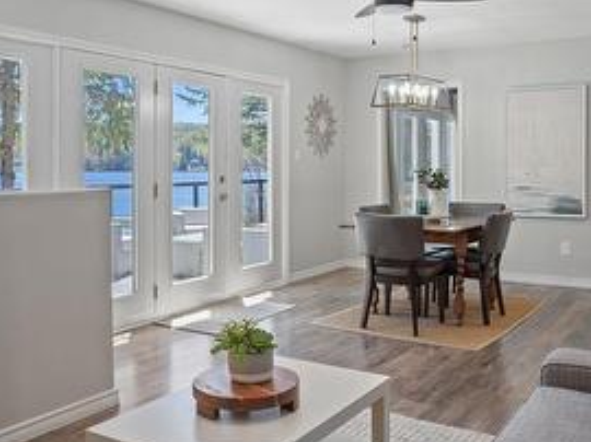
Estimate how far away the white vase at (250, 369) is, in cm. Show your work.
Edge pixels: (227, 366), (274, 366)
Actual span ≈ 15.2 cm
Span in pixels = 274 - 227 = 47 px
Focal length ≈ 660 px
Distance = focal length * actual span / span in pixels = 660 * 15.2 / 47 = 213.4 cm
